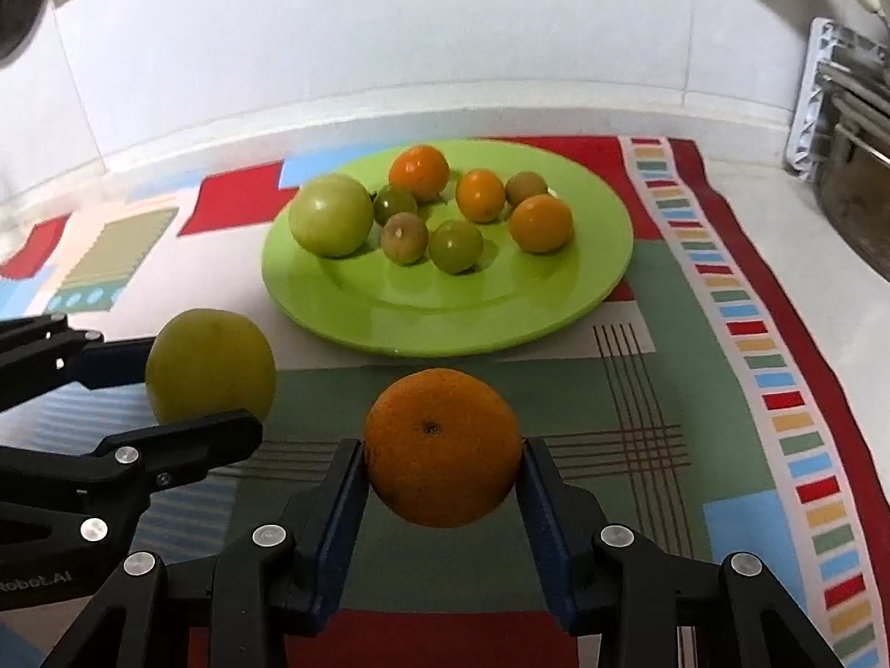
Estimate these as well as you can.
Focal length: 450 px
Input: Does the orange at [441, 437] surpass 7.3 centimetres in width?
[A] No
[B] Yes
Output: A
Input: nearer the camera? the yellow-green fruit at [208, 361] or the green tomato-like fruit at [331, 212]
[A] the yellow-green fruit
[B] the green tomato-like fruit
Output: A
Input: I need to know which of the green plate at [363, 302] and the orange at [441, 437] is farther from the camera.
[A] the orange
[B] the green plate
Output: B
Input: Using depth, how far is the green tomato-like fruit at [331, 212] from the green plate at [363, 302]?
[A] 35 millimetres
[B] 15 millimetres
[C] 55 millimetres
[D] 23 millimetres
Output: C
